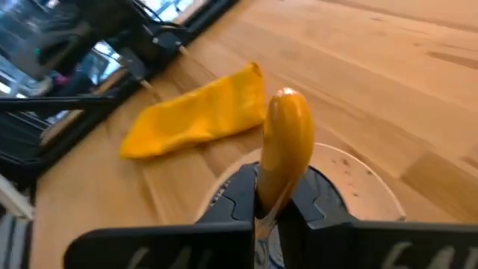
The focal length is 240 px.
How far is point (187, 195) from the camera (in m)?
0.305
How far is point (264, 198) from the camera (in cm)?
7.7
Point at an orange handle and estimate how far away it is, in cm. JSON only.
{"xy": [287, 149], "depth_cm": 6.2}
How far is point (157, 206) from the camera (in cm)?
31.7
